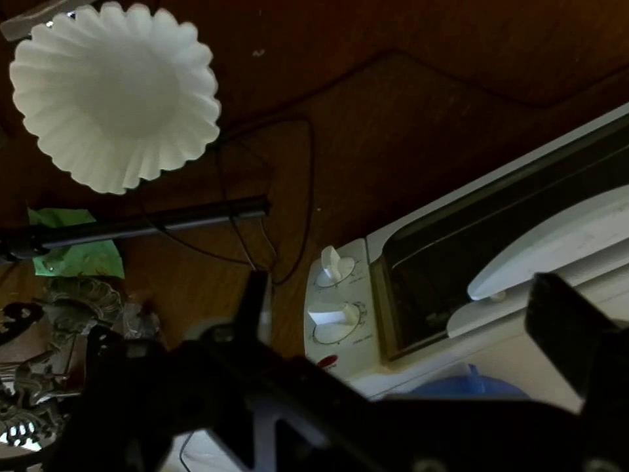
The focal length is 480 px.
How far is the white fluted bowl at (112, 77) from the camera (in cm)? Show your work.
Physical span ≈ 15.8 cm
Opposite edges: (29, 132), (209, 49)
Apparent span = √((209 − 29)² + (132 − 49)²) = 198 px
Distance = focal length × physical span / apparent span = 480 × 15.8 / 198 = 38.3 cm
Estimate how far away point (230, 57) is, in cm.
41.4
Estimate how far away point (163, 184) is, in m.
0.471
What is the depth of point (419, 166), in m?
0.456
